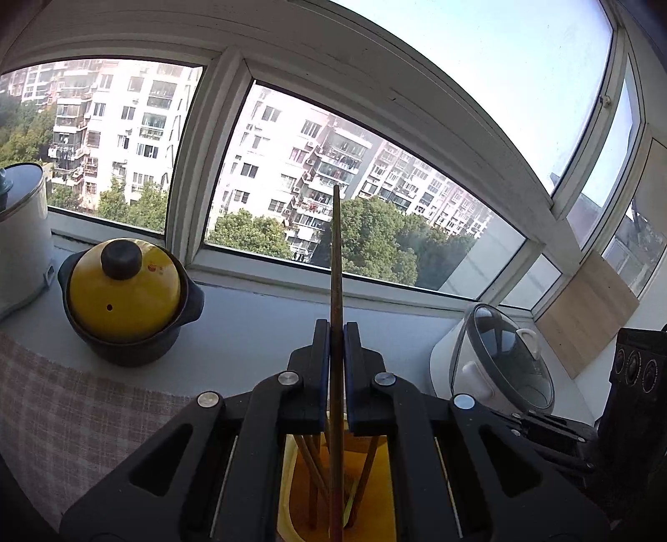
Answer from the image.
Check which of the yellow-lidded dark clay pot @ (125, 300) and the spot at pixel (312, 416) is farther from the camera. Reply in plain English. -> Between the spot at pixel (312, 416) and the yellow-lidded dark clay pot @ (125, 300), the one that lies farther from the camera is the yellow-lidded dark clay pot @ (125, 300).
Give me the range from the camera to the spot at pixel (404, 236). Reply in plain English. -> The camera is separated from the spot at pixel (404, 236) by 20.6 inches.
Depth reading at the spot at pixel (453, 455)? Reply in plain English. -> The camera's distance to the spot at pixel (453, 455) comes out to 2.0 inches.
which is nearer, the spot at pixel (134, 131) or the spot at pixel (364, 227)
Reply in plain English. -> Comparing the spot at pixel (134, 131) and the spot at pixel (364, 227), the smaller distance from the camera belongs to the spot at pixel (134, 131).
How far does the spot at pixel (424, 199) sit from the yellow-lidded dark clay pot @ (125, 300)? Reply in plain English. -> The distance from the yellow-lidded dark clay pot @ (125, 300) to the spot at pixel (424, 199) is 19.7 inches.
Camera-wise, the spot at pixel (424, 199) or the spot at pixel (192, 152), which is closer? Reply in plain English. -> Between the spot at pixel (424, 199) and the spot at pixel (192, 152), the one closer to the camera is the spot at pixel (192, 152).
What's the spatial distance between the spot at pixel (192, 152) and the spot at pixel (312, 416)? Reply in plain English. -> A straight line from the spot at pixel (192, 152) to the spot at pixel (312, 416) would be 12.6 inches long.
